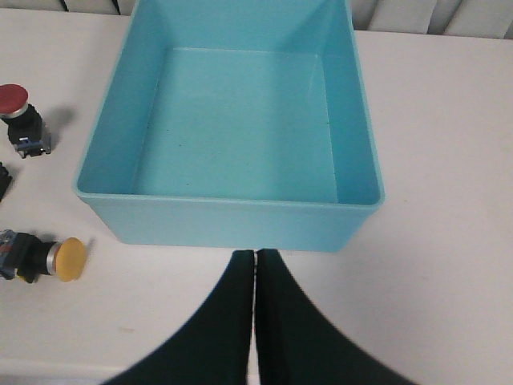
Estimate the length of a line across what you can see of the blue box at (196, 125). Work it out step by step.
Actual size ≈ 23.3 cm
Opposite edges: (95, 125), (369, 125)
Size in the image = 369 − 95 = 274 px
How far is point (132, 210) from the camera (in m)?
0.31
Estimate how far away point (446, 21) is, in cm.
55.2
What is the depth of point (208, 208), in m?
0.30
